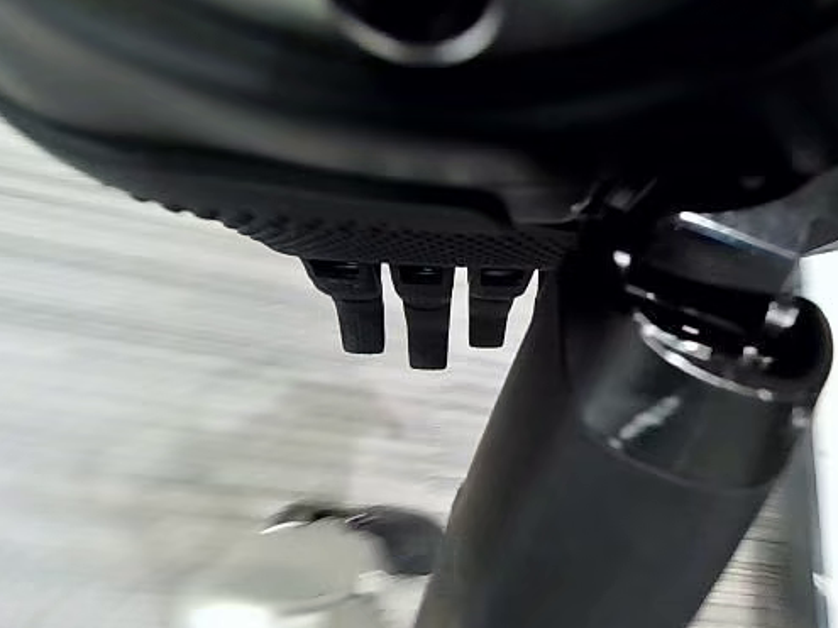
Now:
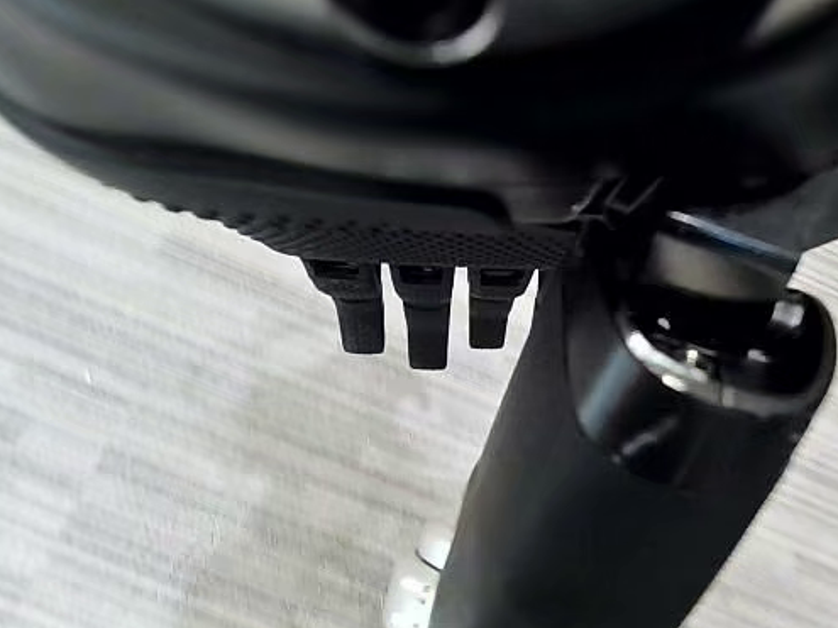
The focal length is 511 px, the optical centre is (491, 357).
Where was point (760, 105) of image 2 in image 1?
on the gripper
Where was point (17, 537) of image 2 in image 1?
out of view
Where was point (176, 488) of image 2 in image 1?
[27, 550]
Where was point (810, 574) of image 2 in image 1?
hidden
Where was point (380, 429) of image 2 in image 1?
[249, 437]
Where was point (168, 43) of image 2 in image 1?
on the gripper
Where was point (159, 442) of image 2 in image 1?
out of view
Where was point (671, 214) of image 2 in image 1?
on the gripper
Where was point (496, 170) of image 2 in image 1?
on the gripper
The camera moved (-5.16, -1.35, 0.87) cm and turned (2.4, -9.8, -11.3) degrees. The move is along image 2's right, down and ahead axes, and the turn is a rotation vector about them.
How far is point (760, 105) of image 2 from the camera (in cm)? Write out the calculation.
Same point in image 1: it moves with the camera, so can't triangulate
Depth ≈ 5.1 cm
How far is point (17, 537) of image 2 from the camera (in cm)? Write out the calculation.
Same point in image 1: out of view, so can't triangulate
Depth ≈ 51.3 cm
